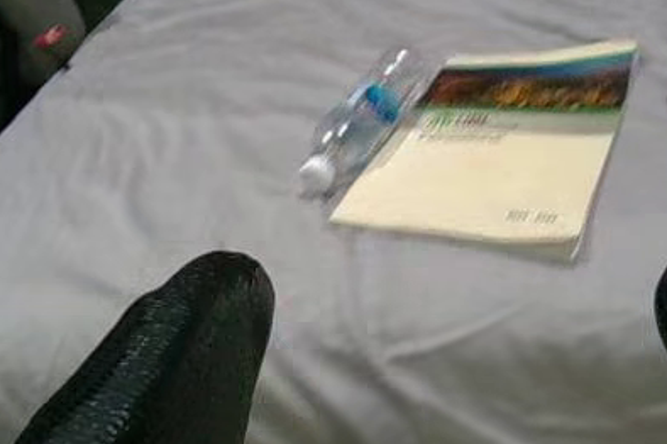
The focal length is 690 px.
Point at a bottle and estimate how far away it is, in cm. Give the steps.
Position in the image: (363, 122)
Opposite edges: (340, 104), (381, 143)
Apparent span = √((381 − 340)² + (143 − 104)²) = 57 px
True span ≈ 4.8 cm
Distance = focal length × true span ÷ apparent span = 690 × 4.8 ÷ 57 = 58.1 cm
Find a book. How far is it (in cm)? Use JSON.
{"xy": [498, 156], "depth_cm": 56.3}
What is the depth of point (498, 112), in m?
0.616
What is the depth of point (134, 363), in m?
0.067
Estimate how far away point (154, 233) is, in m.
0.576
